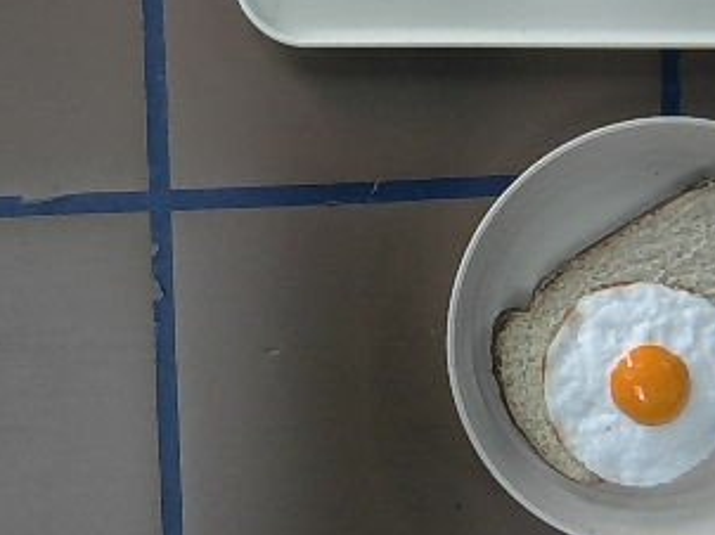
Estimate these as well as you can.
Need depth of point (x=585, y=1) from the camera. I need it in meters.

~0.509m

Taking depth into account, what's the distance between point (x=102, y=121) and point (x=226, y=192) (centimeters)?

~6.6cm

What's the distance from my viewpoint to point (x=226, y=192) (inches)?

~19.9in

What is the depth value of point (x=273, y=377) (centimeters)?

~51.7cm

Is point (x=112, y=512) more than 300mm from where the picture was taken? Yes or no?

yes

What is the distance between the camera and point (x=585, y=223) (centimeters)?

~51.6cm

